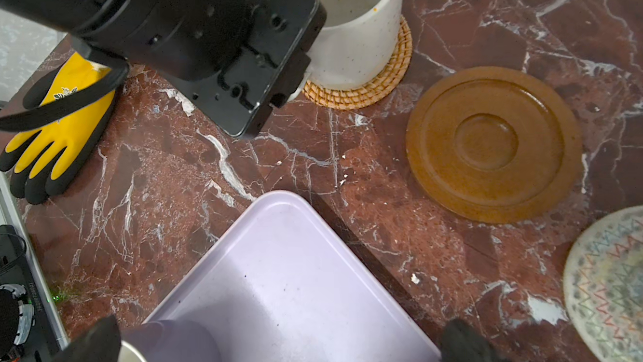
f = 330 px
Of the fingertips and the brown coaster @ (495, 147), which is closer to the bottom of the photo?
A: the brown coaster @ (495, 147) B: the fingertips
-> B
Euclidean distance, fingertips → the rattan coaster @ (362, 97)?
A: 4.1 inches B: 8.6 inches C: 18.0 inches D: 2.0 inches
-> B
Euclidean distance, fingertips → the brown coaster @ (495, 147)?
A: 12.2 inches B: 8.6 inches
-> B
